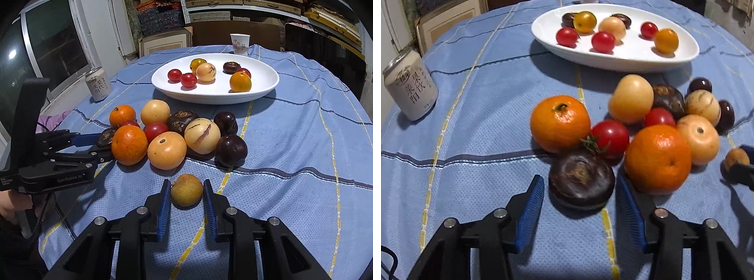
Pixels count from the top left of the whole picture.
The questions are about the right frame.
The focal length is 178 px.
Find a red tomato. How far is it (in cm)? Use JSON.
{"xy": [609, 137], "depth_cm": 11.9}
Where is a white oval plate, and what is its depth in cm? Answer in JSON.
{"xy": [641, 61], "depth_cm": 15.2}
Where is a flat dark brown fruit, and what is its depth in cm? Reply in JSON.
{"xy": [582, 182], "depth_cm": 10.4}
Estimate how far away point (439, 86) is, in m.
0.199
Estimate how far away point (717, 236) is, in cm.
5.1
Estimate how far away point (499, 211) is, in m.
0.076
